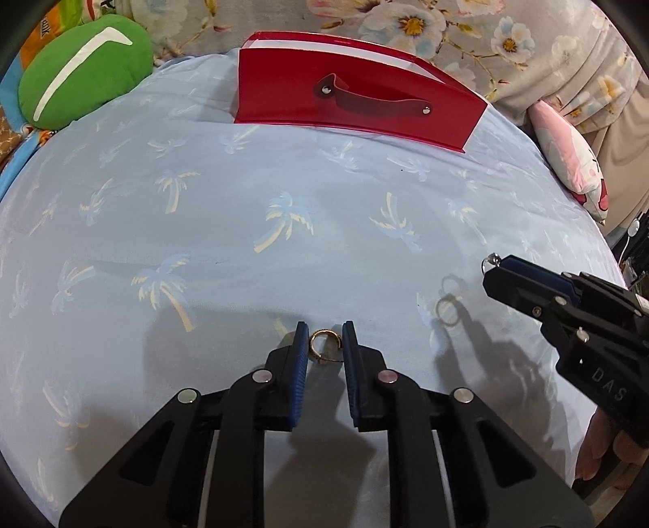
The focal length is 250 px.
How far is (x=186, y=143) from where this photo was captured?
0.681 feet

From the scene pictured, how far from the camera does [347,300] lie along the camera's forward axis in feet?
0.47

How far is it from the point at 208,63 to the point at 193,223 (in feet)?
1.49

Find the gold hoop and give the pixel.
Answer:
[323,345]

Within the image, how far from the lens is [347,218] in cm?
18.1

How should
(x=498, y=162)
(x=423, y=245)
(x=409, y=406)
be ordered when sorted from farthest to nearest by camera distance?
(x=498, y=162) → (x=423, y=245) → (x=409, y=406)

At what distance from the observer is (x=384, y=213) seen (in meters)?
0.19

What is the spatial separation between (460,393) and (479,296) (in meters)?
0.13

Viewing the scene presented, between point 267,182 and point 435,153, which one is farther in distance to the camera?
point 435,153

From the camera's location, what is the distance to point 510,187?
293mm

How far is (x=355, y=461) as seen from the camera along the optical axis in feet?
0.31

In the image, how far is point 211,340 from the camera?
0.384 ft

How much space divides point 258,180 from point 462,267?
0.580 ft

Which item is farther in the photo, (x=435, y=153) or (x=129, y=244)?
(x=435, y=153)

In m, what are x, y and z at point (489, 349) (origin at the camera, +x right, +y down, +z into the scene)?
(0.116, 0.060, 0.140)

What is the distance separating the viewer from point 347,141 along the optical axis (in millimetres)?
248

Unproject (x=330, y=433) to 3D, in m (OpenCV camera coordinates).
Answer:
(0.003, 0.083, 0.102)

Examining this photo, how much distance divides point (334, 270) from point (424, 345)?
0.240 feet
